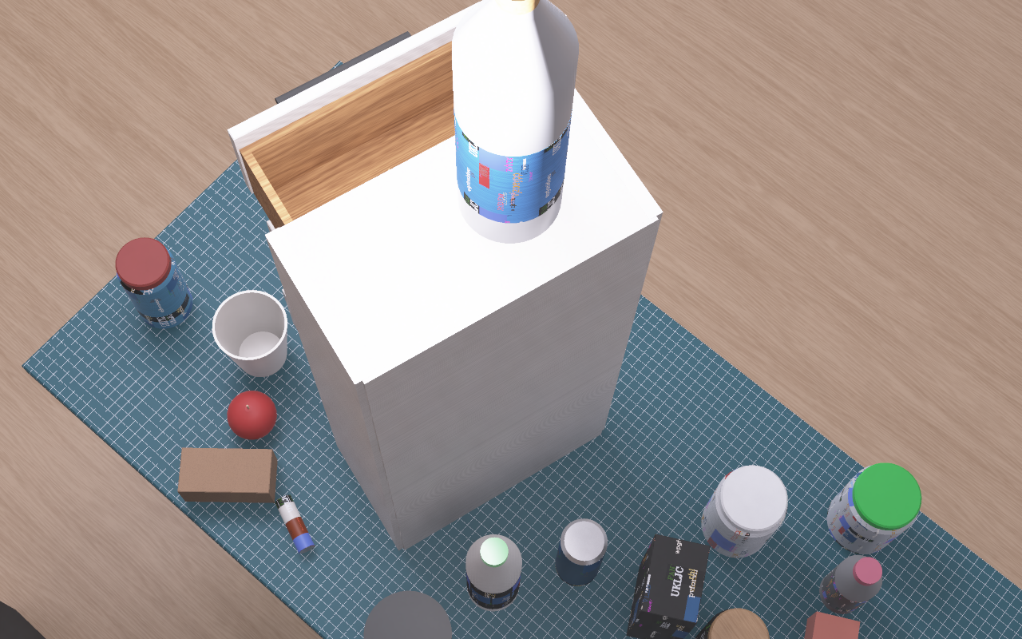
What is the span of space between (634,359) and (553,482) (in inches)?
7.60

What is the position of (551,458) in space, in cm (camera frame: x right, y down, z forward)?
(4.9, 17.0, 175.0)

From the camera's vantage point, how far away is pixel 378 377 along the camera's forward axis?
1149mm

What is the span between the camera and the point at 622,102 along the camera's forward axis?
8.868ft

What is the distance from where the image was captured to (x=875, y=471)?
5.374ft

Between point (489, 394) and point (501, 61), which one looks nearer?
point (501, 61)

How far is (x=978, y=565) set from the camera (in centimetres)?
173.7

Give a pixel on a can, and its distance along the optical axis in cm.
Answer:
[580,552], 159.8 cm

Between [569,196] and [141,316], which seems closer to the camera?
[569,196]

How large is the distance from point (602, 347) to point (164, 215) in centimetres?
138.1

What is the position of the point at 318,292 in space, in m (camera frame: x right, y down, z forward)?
(-0.158, -0.022, 1.171)

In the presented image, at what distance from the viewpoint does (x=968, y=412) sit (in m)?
2.493

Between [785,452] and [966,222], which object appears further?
[966,222]

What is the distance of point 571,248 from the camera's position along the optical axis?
1190mm

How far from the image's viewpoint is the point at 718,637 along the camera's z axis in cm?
156.4

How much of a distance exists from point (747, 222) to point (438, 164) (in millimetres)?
1487

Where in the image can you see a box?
(227, 475)

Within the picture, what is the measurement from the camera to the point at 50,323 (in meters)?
2.523

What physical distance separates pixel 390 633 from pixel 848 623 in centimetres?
53.3
